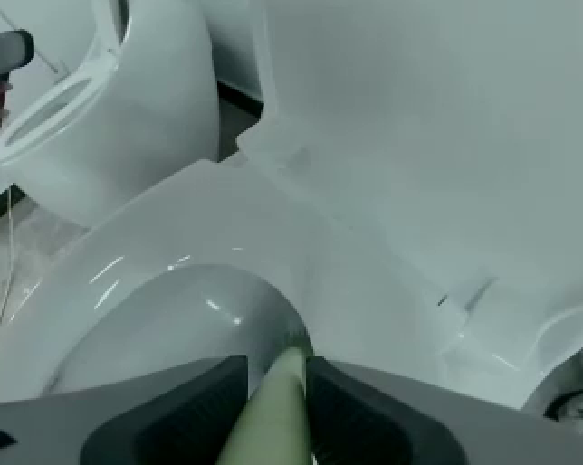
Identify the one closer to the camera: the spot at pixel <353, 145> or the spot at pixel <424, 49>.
the spot at pixel <424, 49>
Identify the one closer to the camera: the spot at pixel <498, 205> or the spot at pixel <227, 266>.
the spot at pixel <498, 205>
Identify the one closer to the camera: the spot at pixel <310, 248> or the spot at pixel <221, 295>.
the spot at pixel <310, 248>
